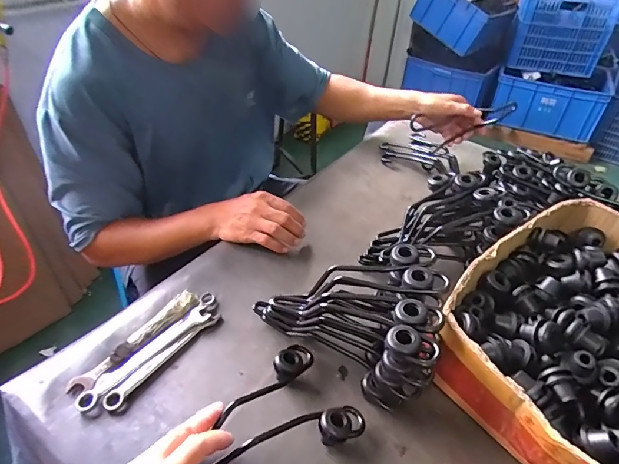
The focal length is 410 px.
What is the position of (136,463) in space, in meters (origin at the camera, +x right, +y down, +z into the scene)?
(-0.143, 0.192, 0.344)

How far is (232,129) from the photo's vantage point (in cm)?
78.6

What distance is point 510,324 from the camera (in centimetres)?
43.7

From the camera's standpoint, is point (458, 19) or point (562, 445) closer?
point (562, 445)

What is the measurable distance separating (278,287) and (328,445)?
0.237m

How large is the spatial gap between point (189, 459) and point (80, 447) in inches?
5.95

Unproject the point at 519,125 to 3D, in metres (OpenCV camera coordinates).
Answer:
(1.291, -0.653, 2.483)

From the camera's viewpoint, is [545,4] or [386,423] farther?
[545,4]

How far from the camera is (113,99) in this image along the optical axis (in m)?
0.604

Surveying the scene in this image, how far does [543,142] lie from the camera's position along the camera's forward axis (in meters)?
2.475

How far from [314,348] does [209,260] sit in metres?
0.217

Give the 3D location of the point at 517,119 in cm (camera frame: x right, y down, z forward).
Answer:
(127.4, -68.9, 247.1)

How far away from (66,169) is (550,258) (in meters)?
0.688

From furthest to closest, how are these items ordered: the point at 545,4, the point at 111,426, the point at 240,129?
the point at 545,4 > the point at 240,129 > the point at 111,426

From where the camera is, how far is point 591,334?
405 mm

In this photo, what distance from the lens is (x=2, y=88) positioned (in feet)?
3.811

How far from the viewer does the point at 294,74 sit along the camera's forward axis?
884 millimetres

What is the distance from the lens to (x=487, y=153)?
0.796 metres

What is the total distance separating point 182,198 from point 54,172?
0.230 m

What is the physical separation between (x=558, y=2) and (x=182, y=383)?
8.880 feet

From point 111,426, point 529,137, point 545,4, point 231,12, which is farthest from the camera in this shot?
point 529,137

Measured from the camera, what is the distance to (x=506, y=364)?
1.283ft

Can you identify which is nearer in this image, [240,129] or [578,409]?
[578,409]
